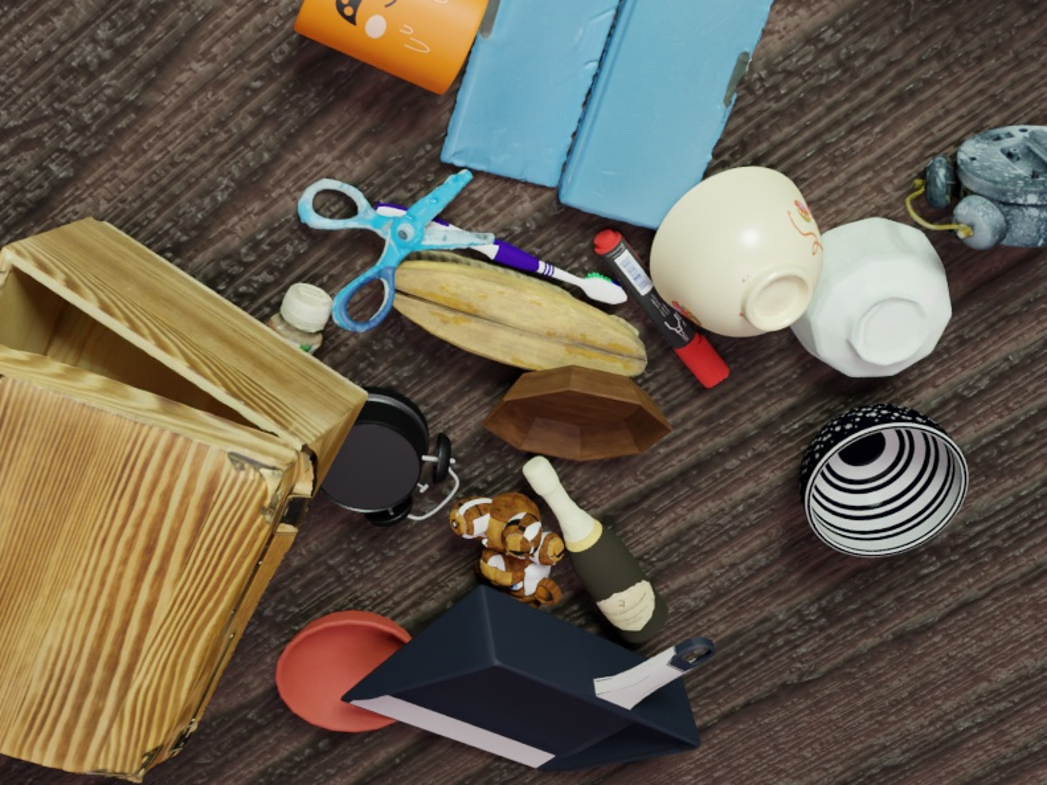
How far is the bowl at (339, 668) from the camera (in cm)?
99.5
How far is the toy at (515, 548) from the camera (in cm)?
93.3
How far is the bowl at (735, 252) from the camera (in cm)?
80.6
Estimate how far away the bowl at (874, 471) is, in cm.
91.3
